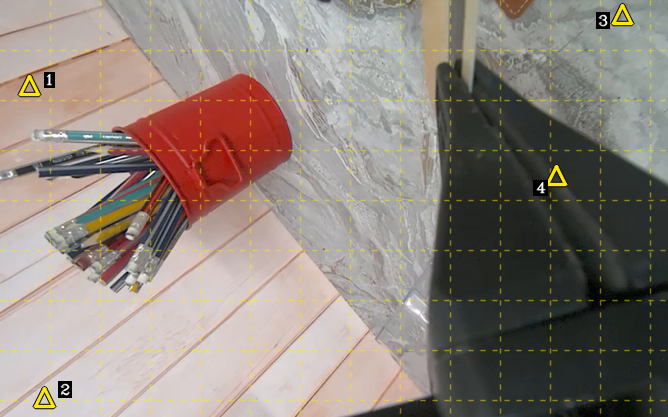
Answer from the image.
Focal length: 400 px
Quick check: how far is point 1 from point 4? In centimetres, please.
62.6

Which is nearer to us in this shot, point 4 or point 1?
point 4

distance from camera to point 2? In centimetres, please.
45.9

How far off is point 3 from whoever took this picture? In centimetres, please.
15.7

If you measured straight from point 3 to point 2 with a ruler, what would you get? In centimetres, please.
56.6

